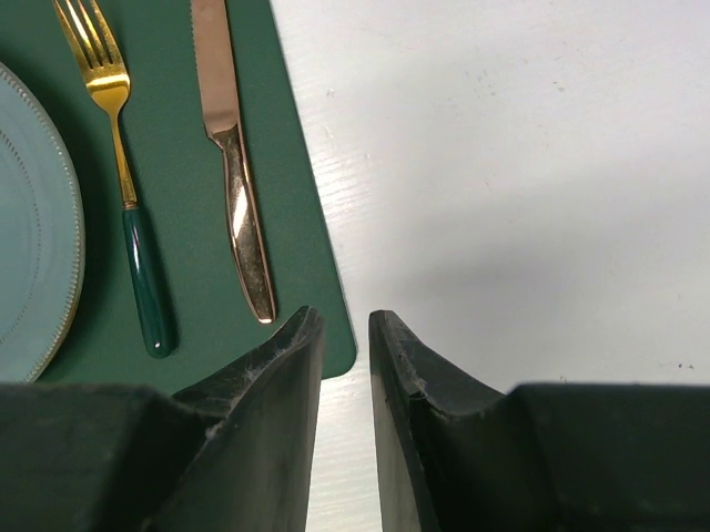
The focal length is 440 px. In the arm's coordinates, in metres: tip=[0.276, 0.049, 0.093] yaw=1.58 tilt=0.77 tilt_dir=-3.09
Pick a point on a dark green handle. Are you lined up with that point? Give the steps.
Dark green handle: pixel (148, 283)
Going straight down, the gripper lands at: (355, 282)
Error right in the image ≈ -0.109 m
Error up in the image ≈ 0.000 m
Image right, in the arm's axes = (cos(yaw), sin(yaw)) = (cos(1.58), sin(1.58)) = (-0.009, 1.000)
Image up, in the arm's axes = (-sin(yaw), cos(yaw)) = (-1.000, -0.009)
Move = error right · image right + error up · image up = -0.109 · (-0.009, 1.000) + 0.000 · (-1.000, -0.009) = (0.001, -0.109) m
Target = tip + move = (0.276, 0.049) + (0.001, -0.109) = (0.277, -0.060) m
Length of the move = √(0.001² + (-0.109)²) = 0.109 m
Lined up (within 0.02 m)? 0.109 ≥ 0.02, so no
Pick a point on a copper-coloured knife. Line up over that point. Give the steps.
Copper-coloured knife: pixel (239, 212)
Going straight down, the gripper lands at: (355, 282)
Error right in the image ≈ -0.061 m
Error up in the image ≈ 0.038 m
Image right, in the arm's axes = (cos(yaw), sin(yaw)) = (cos(1.58), sin(1.58)) = (-0.009, 1.000)
Image up, in the arm's axes = (-sin(yaw), cos(yaw)) = (-1.000, -0.009)
Move = error right · image right + error up · image up = -0.061 · (-0.009, 1.000) + 0.038 · (-1.000, -0.009) = (-0.037, -0.061) m
Target = tip + move = (0.276, 0.049) + (-0.037, -0.061) = (0.239, -0.012) m
Length of the move = √((-0.037)² + (-0.061)²) = 0.071 m
Lined up to begin with (within 0.02 m)? 0.071 ≥ 0.02, so no
